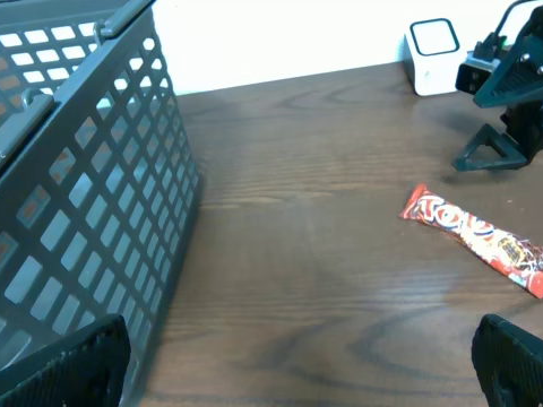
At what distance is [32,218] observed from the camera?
21.8 centimetres

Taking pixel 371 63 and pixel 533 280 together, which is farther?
pixel 371 63

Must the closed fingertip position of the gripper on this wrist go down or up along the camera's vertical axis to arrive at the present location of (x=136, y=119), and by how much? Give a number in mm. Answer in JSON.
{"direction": "up", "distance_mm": 110}

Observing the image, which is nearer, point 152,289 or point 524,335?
point 524,335

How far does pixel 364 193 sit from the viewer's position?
0.50 m

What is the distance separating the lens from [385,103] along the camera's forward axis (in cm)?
62.7

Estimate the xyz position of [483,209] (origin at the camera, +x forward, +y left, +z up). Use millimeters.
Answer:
(440, -266, -8)

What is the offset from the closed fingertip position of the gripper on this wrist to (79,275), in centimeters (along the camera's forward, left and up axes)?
(16.8, 13.8, -1.6)

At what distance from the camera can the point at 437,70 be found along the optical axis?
23.22 inches

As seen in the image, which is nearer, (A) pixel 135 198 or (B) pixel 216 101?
(A) pixel 135 198

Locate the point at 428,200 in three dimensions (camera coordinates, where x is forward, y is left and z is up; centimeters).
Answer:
(45.3, -19.9, 0.4)

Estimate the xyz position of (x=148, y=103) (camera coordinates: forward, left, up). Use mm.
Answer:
(367, 119, 98)

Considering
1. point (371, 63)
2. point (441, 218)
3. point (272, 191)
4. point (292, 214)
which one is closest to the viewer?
point (441, 218)

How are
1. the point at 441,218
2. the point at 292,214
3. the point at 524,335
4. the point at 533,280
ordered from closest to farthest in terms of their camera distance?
1. the point at 524,335
2. the point at 533,280
3. the point at 441,218
4. the point at 292,214

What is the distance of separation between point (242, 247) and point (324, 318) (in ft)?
0.47

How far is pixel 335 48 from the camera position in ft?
2.31

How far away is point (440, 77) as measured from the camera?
1.964 ft

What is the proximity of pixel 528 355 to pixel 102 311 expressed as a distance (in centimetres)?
29.0

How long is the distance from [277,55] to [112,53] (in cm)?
47.9

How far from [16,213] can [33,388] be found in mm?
168

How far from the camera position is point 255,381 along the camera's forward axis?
360mm

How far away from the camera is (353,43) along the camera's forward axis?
0.70 m

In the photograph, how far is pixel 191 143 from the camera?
2.147 ft

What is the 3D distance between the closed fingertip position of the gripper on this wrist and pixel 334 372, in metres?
0.29

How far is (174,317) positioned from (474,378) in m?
0.32

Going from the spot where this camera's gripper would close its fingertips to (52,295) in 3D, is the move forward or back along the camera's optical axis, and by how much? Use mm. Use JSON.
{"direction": "forward", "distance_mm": 144}

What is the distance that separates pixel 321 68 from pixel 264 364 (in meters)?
0.58
